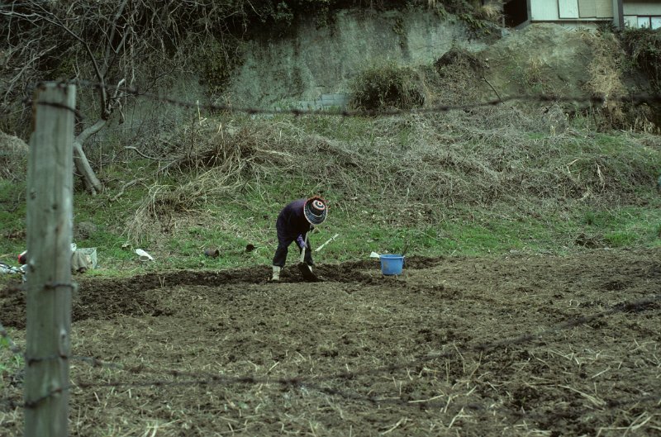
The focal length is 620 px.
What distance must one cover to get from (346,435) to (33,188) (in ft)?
7.53

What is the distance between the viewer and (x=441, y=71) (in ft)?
64.2

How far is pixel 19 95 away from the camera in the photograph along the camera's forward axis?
584 inches

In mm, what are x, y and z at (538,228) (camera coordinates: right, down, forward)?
(4319, 206, 12906)

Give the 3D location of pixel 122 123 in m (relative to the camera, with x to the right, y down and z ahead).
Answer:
(-5.25, -2.40, 15.69)

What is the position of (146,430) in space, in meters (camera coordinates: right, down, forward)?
(-1.15, 1.32, 3.87)

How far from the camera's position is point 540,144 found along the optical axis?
1617 cm

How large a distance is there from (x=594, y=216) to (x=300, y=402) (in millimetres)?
10786

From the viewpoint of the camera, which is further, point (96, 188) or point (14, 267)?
point (96, 188)

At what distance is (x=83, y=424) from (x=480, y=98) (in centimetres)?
1741

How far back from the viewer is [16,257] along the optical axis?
10938mm

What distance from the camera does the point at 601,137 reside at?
16906 millimetres

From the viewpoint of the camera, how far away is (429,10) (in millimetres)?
20406

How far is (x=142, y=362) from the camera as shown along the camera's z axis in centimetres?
514

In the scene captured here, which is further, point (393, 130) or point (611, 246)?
point (393, 130)

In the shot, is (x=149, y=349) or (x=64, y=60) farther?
(x=64, y=60)

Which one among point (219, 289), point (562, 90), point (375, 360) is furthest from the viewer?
point (562, 90)

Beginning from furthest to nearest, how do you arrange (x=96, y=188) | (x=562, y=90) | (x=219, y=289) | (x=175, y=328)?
(x=562, y=90) → (x=96, y=188) → (x=219, y=289) → (x=175, y=328)

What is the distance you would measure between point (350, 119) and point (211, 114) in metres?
3.83

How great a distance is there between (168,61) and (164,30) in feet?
3.42

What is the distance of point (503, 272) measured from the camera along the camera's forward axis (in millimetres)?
9273

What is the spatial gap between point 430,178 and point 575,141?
4.67 m

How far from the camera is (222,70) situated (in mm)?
18422
